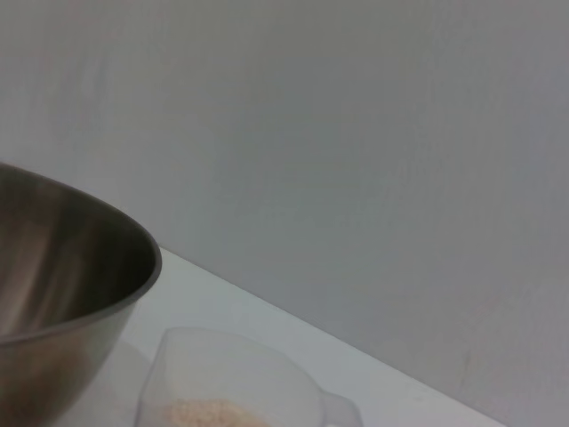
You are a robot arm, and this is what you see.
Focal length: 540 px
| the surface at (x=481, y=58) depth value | 373 millimeters. |
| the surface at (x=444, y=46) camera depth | 383 millimeters. |
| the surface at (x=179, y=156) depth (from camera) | 516 millimeters. |
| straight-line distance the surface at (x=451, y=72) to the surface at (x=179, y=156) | 261 millimeters. |
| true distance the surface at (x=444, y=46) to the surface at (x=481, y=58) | 27 millimeters. |
